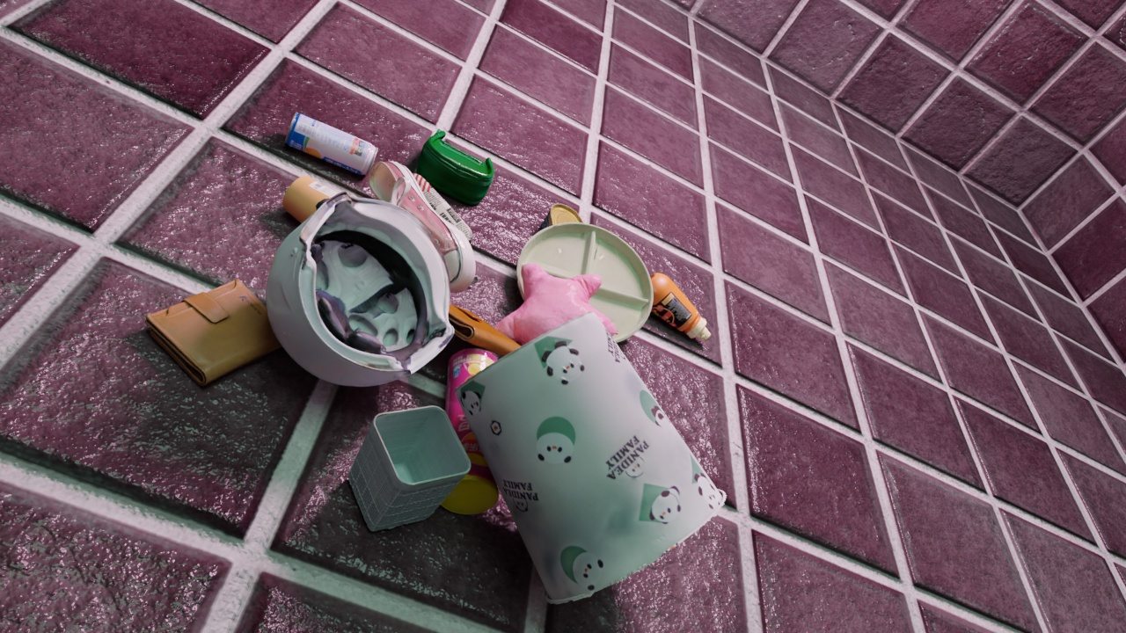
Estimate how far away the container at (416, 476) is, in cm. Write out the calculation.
Opposite edges: (408, 409), (408, 524)
Physical span parallel to the image plane ~ 12.6 cm
Span in pixels = 524 - 409 = 115 px
Focal length ~ 810 px
Distance from the camera = focal length * physical span / span in pixels = 810 * 12.6 / 115 = 88.7 cm
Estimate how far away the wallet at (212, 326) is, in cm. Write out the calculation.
Opposite edges: (160, 346), (263, 301)
Physical span parallel to the image plane ~ 13.1 cm
Span in pixels = sqrt((263 - 160)**2 + (346 - 301)**2) = 112 px
Distance from the camera = focal length * physical span / span in pixels = 810 * 13.1 / 112 = 94.7 cm
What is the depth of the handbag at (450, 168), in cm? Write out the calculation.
Opposite edges: (421, 149), (489, 190)
Physical span parallel to the image plane ~ 13.5 cm
Span in pixels = sqrt((489 - 421)**2 + (190 - 149)**2) = 79 px
Distance from the camera = focal length * physical span / span in pixels = 810 * 13.5 / 79 = 138.4 cm
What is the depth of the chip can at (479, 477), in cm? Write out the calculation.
Opposite edges: (474, 348), (470, 515)
Physical span parallel to the image plane ~ 20.7 cm
Span in pixels = sqrt((474 - 470)**2 + (515 - 348)**2) = 167 px
Distance from the camera = focal length * physical span / span in pixels = 810 * 20.7 / 167 = 100.4 cm
